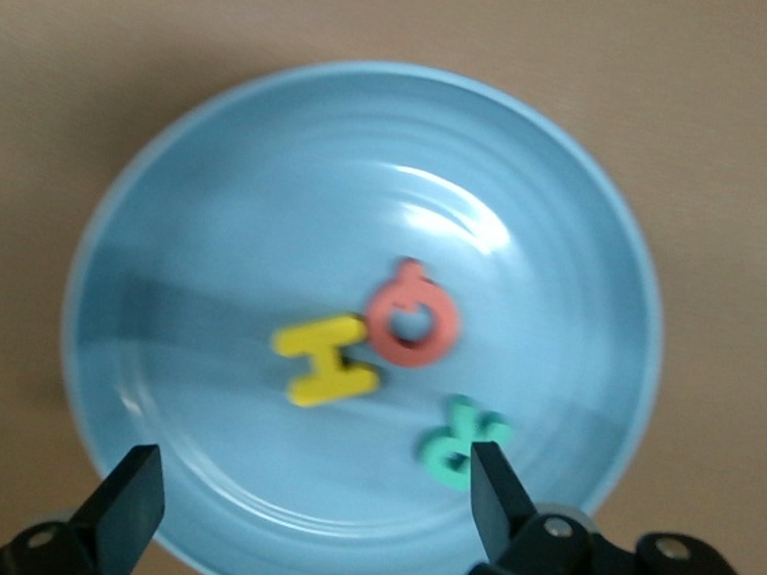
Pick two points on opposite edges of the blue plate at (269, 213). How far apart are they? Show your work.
Actual size ≈ 19.3 cm
Edges: (65, 322), (659, 322)
Size in pixels = 659 - 65 = 594 px
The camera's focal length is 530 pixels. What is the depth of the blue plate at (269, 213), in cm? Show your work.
Distance from the camera = focal length * actual size / size in pixels = 530 * 19.3 / 594 = 17.2 cm
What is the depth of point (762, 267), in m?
0.197
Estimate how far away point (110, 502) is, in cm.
11.7
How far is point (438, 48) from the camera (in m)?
0.176
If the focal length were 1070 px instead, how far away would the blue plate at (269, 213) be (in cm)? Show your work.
Distance from the camera = focal length * actual size / size in pixels = 1070 * 19.3 / 594 = 34.8 cm
